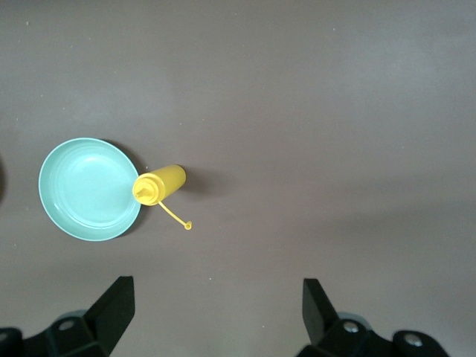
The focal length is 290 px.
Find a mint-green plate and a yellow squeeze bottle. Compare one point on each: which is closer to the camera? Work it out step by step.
Mint-green plate: at (88, 176), depth ≈ 55.4 cm
Yellow squeeze bottle: at (154, 186), depth ≈ 40.1 cm
Compare the depths: 40.1 < 55.4
Closer: yellow squeeze bottle
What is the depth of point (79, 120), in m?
0.541
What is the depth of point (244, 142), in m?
0.532
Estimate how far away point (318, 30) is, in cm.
49.4
